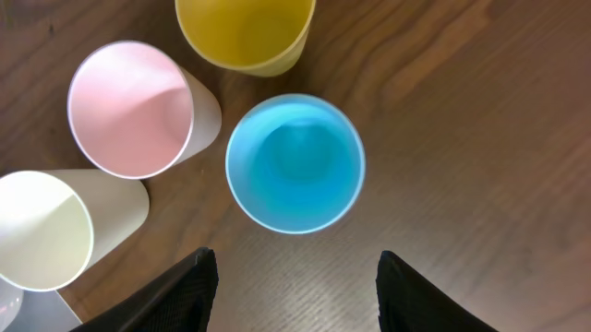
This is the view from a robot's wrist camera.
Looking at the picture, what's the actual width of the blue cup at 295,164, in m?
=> 0.076 meters
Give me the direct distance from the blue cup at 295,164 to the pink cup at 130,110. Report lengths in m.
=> 0.128 meters
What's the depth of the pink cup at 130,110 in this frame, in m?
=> 0.211 meters
